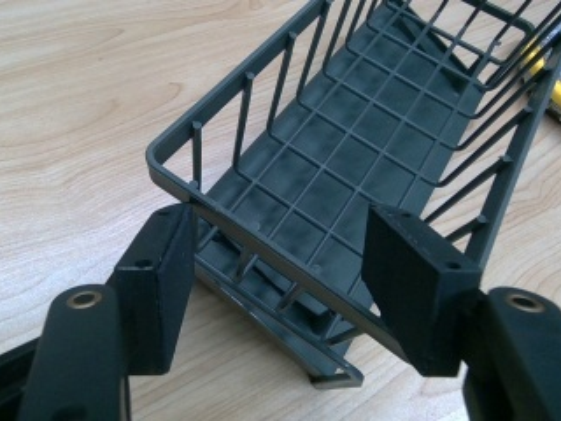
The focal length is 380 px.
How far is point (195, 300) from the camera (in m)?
0.192
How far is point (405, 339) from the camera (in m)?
0.077
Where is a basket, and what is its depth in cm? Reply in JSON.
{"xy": [342, 151], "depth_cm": 18.8}
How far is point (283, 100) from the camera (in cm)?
25.8
